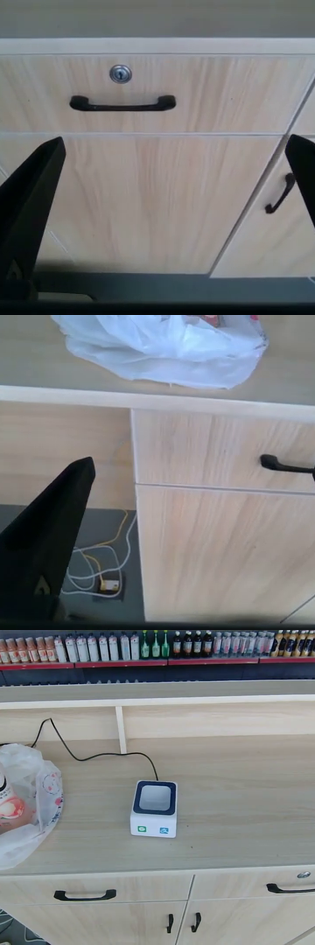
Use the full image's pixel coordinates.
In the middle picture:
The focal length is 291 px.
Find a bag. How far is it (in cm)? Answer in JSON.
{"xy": [168, 350], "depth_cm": 24.5}
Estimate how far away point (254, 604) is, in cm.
77.9
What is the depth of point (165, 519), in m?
0.451
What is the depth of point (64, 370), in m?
0.310
